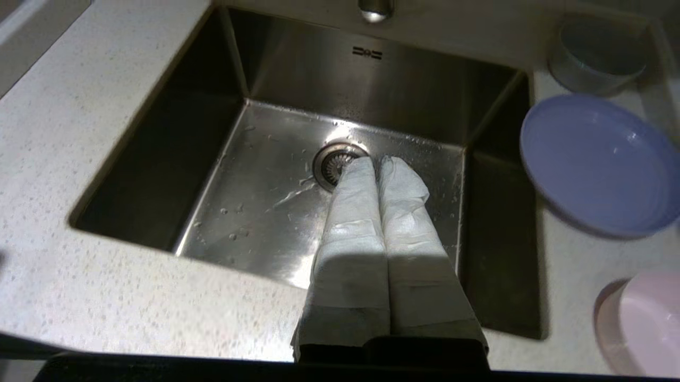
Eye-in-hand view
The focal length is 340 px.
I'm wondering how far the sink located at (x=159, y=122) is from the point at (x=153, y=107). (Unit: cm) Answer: That's roughly 2.4 centimetres.
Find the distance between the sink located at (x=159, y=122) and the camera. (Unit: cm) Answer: I'd estimate 45.9 centimetres.
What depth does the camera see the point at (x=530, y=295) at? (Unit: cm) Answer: Roughly 36.7 centimetres from the viewpoint.
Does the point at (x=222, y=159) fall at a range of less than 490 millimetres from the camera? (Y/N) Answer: N.
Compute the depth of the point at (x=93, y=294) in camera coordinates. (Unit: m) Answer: 0.313 metres from the camera.
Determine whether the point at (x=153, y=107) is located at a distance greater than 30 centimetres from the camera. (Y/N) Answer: Y.
